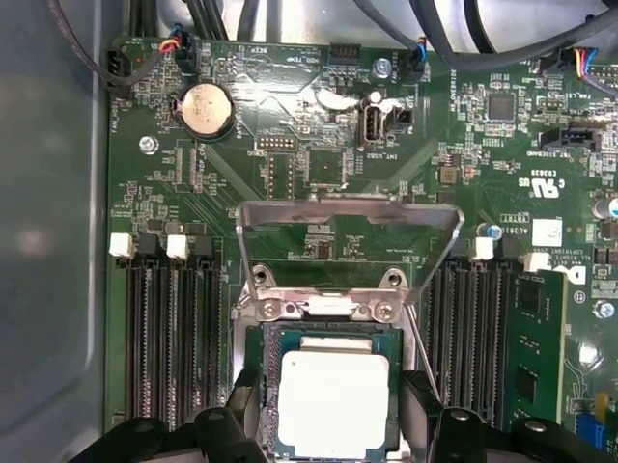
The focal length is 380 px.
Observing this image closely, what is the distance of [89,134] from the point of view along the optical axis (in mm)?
146

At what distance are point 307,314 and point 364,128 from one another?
0.254 ft

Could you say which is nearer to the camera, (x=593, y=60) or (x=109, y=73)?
(x=109, y=73)

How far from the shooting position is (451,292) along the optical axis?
0.161 meters

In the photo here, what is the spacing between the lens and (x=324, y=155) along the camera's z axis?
0.524 feet

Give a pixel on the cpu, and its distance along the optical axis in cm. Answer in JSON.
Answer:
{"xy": [333, 400], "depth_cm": 15.0}

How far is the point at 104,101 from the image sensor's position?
153 millimetres

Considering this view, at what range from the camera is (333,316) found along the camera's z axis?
0.158 metres

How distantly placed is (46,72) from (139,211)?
0.189 feet

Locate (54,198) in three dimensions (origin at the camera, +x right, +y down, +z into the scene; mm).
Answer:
(-84, -13, 126)

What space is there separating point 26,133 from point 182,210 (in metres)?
0.059

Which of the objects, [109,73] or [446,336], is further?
[446,336]

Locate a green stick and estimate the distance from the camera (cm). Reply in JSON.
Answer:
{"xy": [531, 357], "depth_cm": 14.5}

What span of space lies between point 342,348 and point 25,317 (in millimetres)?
108

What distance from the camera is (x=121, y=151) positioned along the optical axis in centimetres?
15.6

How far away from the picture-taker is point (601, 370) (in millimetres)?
167

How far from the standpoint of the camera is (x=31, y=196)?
0.114m

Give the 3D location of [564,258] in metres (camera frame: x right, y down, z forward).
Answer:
(0.112, 0.009, 0.165)
